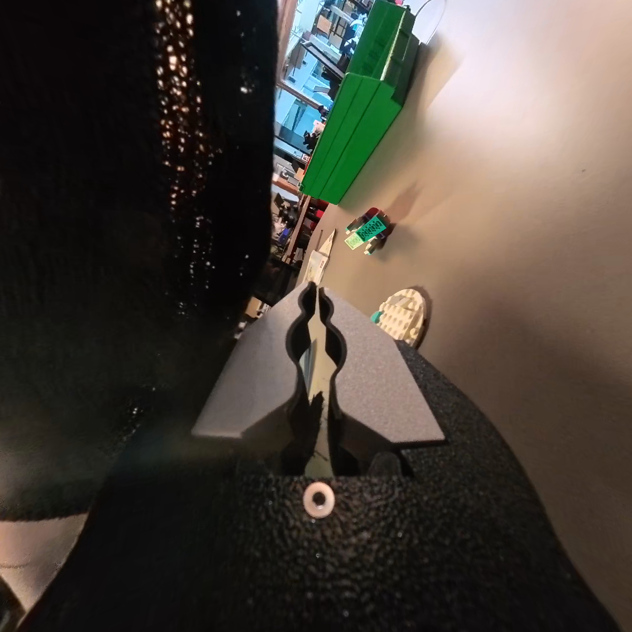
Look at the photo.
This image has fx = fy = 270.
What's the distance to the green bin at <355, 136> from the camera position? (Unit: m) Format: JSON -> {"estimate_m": 0.487}
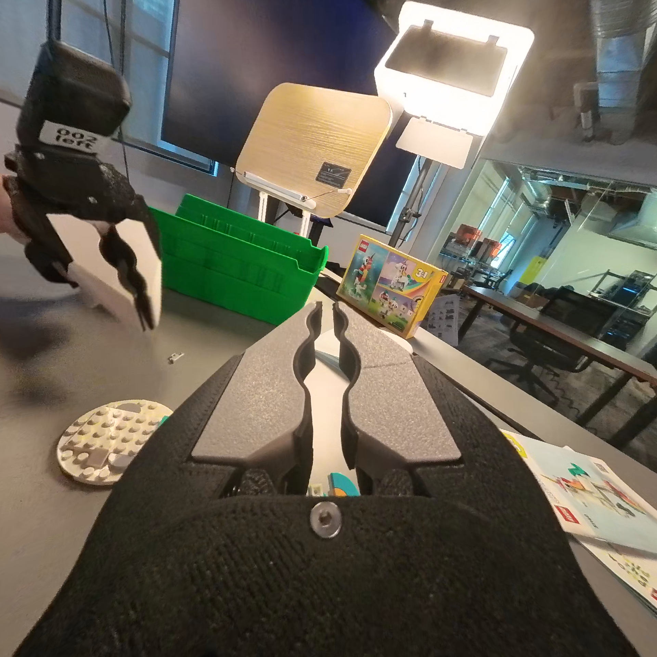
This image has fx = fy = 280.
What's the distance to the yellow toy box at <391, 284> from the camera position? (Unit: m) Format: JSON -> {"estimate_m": 0.541}
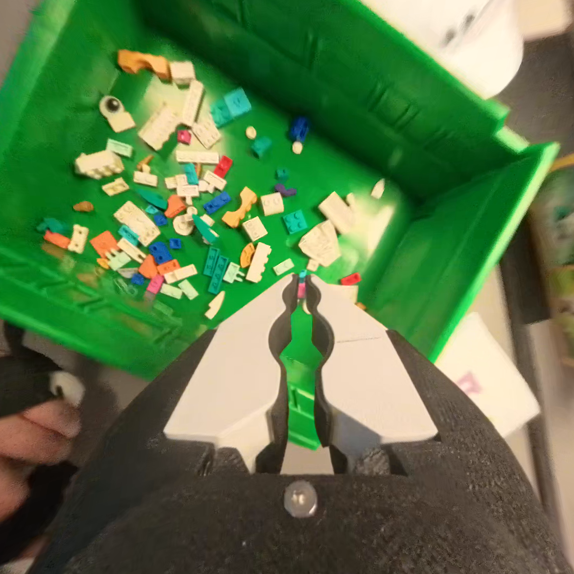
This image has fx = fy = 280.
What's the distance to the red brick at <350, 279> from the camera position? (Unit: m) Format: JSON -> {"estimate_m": 0.246}
